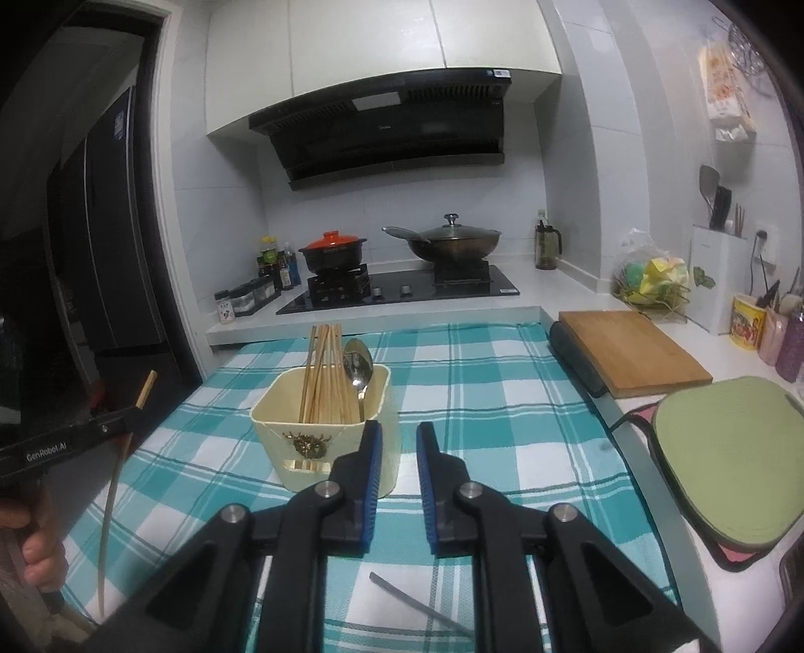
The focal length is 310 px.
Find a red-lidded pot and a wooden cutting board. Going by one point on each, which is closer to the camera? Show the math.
Red-lidded pot: at (336, 250), depth: about 97.2 cm
Wooden cutting board: at (637, 361), depth: about 38.1 cm
Comparison: 38.1 < 97.2
Closer: wooden cutting board
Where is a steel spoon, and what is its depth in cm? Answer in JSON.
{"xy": [358, 363], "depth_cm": 39.3}
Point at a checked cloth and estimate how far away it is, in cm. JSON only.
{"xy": [503, 407], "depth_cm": 47.4}
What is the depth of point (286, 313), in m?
0.928
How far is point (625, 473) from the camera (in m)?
0.290
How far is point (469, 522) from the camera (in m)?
0.064
